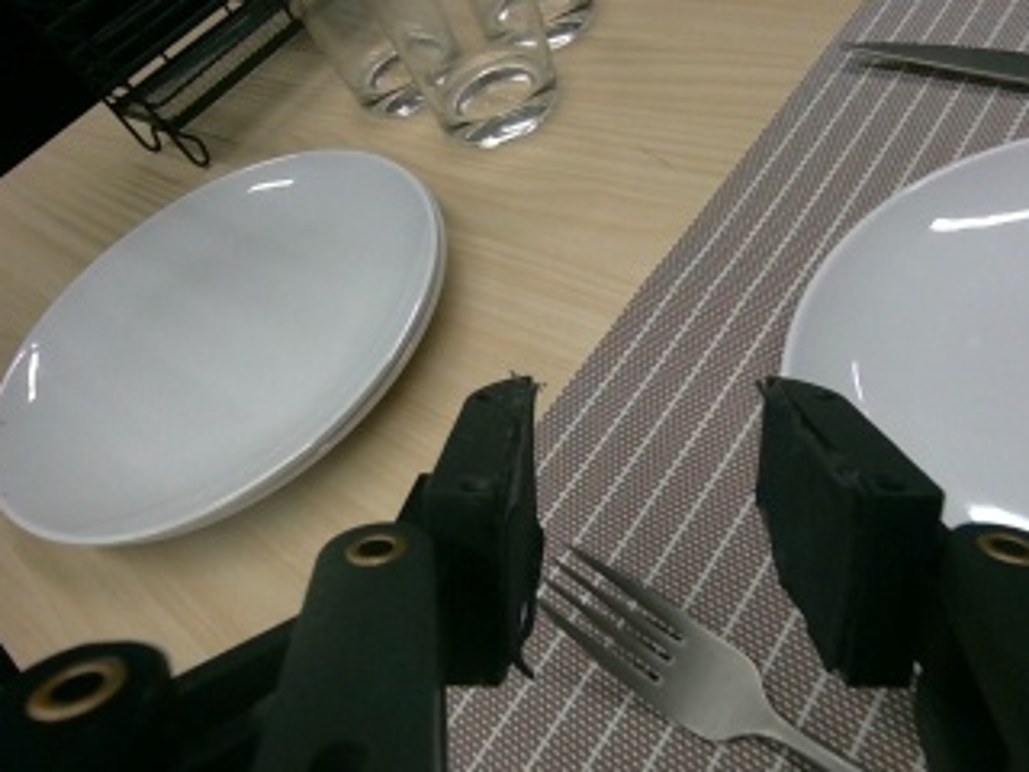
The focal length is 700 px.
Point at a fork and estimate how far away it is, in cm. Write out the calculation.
Pixel: (686, 670)
Opposite edges: (671, 720), (726, 640)
Size in the image = √((726 - 671)² + (720 - 640)²) = 97 px
True size ≈ 2.4 cm
Depth = focal length · true size / size in the image = 700 · 2.4 / 97 = 17.3 cm
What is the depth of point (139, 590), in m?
0.244
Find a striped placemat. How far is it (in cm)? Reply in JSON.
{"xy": [647, 442], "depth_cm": 22.2}
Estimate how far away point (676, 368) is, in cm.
23.6
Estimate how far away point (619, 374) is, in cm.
24.1
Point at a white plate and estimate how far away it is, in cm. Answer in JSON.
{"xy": [220, 345], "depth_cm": 30.5}
